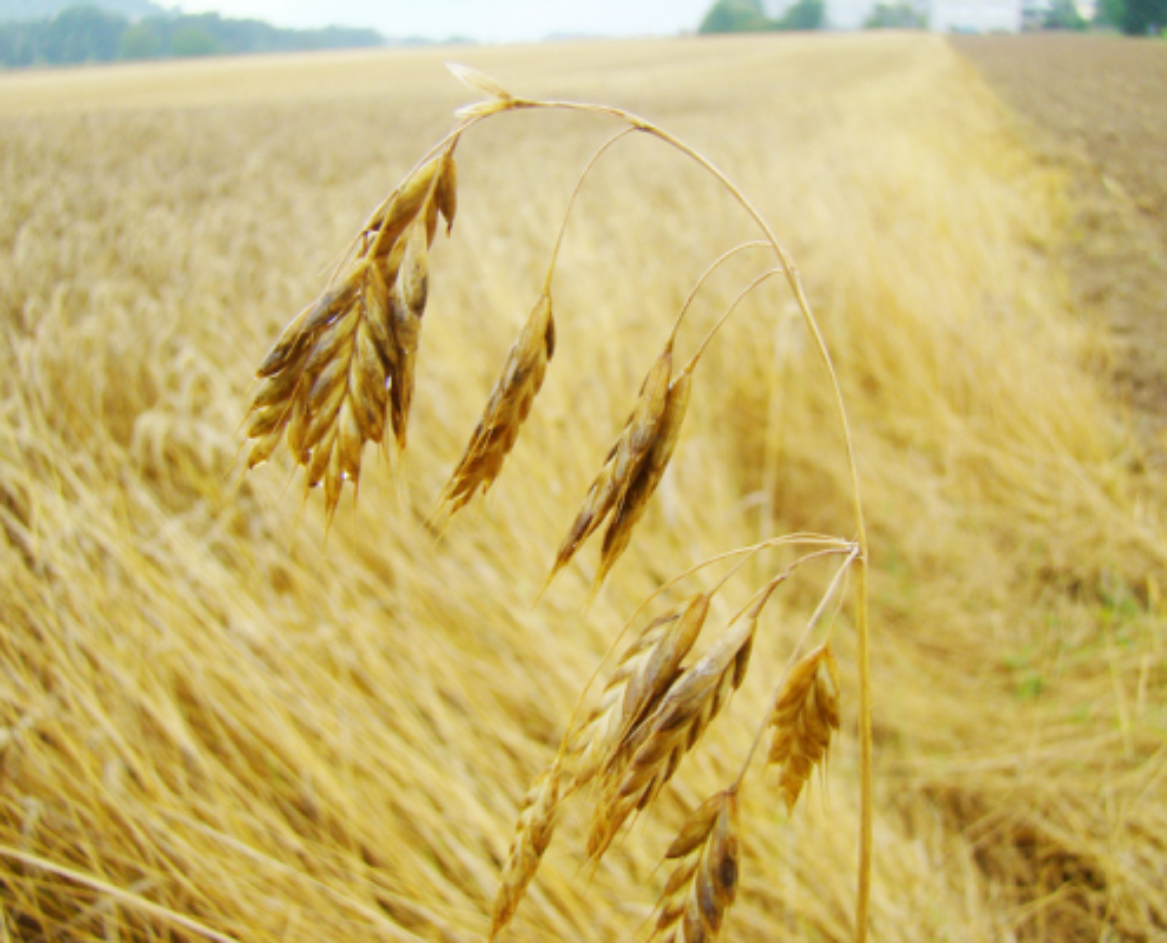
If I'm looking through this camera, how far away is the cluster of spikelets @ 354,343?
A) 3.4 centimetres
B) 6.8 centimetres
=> B) 6.8 centimetres
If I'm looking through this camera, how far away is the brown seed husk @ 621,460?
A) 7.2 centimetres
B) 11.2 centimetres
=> A) 7.2 centimetres
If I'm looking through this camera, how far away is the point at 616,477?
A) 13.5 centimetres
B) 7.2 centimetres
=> B) 7.2 centimetres
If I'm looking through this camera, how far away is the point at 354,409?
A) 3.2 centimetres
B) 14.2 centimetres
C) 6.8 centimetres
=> C) 6.8 centimetres
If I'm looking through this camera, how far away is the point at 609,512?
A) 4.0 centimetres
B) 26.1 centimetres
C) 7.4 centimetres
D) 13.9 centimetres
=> C) 7.4 centimetres
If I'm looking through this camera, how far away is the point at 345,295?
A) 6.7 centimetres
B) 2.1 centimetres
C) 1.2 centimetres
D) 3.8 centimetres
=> A) 6.7 centimetres
